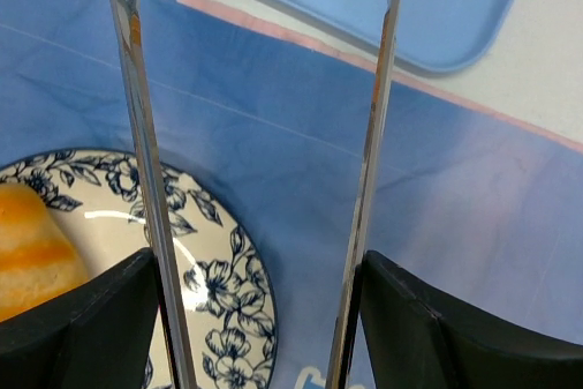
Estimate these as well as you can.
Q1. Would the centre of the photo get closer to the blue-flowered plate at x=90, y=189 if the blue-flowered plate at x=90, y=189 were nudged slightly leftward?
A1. No

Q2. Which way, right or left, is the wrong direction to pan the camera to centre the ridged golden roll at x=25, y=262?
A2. Right

